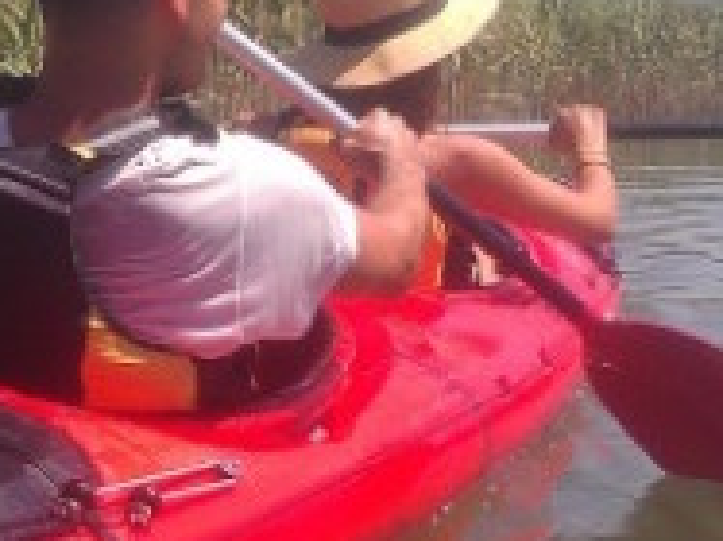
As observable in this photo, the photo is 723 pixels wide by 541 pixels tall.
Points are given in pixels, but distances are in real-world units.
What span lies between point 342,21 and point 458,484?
1.15 m

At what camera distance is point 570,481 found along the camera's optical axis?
5.41 m

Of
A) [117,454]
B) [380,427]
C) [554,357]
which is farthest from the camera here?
[554,357]

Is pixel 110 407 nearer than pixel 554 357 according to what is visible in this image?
Yes

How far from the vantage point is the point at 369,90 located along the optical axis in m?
4.89

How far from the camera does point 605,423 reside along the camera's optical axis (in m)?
6.05

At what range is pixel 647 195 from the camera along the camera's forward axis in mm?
13089

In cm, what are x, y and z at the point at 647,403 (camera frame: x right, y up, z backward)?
(68, -32, -510)

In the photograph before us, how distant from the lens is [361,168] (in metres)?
3.67

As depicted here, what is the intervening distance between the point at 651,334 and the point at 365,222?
1.70 m

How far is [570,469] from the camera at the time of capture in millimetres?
5521

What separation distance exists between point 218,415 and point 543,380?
6.00 feet

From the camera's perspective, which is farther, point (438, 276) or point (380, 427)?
point (438, 276)

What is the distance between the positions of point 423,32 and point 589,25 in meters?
13.6

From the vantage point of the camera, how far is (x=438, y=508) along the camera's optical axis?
472cm

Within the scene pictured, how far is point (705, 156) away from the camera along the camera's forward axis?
1663 cm

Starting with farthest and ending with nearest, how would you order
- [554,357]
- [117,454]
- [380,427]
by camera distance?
1. [554,357]
2. [380,427]
3. [117,454]

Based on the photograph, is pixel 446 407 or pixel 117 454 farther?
pixel 446 407

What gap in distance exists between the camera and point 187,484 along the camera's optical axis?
3417mm

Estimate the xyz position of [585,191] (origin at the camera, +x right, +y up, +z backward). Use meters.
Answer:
(0.51, 0.19, -4.84)

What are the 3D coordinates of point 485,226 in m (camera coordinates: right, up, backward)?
(0.27, 0.10, -4.68)

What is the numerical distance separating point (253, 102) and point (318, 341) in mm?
6640

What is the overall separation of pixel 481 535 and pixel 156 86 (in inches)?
76.6
